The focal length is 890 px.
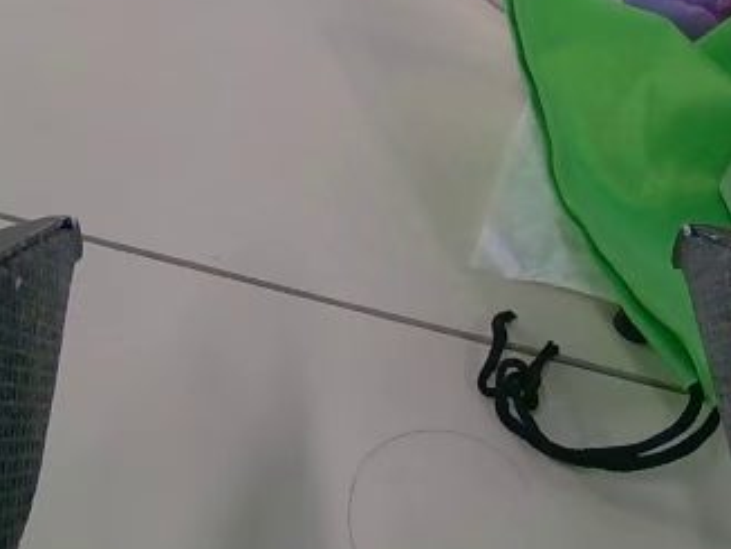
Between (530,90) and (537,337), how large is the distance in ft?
0.240

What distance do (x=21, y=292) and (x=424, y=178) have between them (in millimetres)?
180

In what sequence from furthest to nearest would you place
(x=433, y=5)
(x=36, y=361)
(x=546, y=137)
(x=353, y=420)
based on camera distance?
(x=433, y=5) > (x=546, y=137) > (x=353, y=420) > (x=36, y=361)

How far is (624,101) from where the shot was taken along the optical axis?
257mm

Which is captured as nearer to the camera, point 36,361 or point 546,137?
point 36,361

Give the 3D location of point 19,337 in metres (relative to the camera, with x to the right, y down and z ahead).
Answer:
(-0.032, 0.006, 0.080)

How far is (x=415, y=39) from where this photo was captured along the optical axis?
0.327 metres

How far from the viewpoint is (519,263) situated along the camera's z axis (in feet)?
0.750

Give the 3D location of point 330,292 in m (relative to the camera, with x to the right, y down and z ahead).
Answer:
(-0.008, 0.004, 0.209)

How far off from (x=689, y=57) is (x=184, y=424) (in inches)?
7.43

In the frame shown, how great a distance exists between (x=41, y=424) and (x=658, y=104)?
0.719 feet

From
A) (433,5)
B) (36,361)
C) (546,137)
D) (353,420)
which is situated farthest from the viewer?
(433,5)

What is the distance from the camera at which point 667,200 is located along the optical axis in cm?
25.0

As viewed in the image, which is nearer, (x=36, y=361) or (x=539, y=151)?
(x=36, y=361)

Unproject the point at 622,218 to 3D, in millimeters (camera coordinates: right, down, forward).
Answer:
(65, -15, 232)

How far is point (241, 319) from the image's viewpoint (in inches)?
7.71

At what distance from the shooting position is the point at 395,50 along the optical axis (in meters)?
0.317

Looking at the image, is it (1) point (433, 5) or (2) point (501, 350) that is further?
(1) point (433, 5)

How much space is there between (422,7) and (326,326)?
0.194 meters

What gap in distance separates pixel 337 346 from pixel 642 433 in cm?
6.8

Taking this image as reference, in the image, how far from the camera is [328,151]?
0.834 feet

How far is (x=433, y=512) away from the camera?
16.8 cm

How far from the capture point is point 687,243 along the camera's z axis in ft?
0.340
